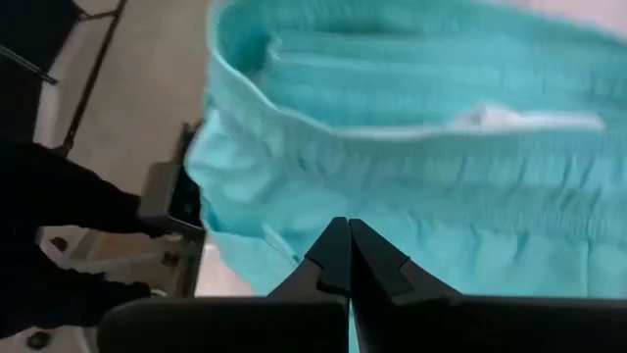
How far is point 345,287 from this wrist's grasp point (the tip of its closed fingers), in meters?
0.05

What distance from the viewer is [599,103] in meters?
0.23

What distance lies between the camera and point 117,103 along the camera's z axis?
1.60 m

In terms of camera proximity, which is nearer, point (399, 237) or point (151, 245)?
point (399, 237)

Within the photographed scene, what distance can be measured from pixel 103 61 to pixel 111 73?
14.6 cm

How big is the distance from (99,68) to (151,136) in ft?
2.34

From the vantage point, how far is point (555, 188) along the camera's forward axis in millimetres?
199

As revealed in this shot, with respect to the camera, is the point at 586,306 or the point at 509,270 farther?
the point at 509,270

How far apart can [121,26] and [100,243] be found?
1.35m

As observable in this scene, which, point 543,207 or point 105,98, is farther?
point 105,98

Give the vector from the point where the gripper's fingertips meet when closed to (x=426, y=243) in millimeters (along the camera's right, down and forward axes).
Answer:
(65, 26, 105)

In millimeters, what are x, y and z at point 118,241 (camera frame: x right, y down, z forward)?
(-760, 245, 1217)

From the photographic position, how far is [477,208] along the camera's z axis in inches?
8.28

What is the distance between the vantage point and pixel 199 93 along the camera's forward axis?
145.6cm

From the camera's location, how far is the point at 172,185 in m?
0.23

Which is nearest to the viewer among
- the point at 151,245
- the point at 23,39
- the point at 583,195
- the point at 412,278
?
the point at 412,278

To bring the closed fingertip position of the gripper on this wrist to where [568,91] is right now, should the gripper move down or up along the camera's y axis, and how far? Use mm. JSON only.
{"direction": "up", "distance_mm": 82}

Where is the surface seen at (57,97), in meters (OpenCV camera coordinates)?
(-1.440, -0.450, 1.756)

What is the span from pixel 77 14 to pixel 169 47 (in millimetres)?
818

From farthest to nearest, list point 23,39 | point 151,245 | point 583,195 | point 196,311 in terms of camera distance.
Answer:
1. point 23,39
2. point 151,245
3. point 583,195
4. point 196,311

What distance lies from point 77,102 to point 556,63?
6.797ft

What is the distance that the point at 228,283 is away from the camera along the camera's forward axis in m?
0.24

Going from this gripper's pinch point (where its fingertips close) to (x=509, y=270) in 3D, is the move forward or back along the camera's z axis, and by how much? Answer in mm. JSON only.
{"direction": "forward", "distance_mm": 89}

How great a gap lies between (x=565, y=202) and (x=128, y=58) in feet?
6.69

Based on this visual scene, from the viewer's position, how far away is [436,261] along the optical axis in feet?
0.68

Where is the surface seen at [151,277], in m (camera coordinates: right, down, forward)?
(-0.600, 0.365, 1.157)

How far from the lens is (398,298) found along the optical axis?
5.9cm
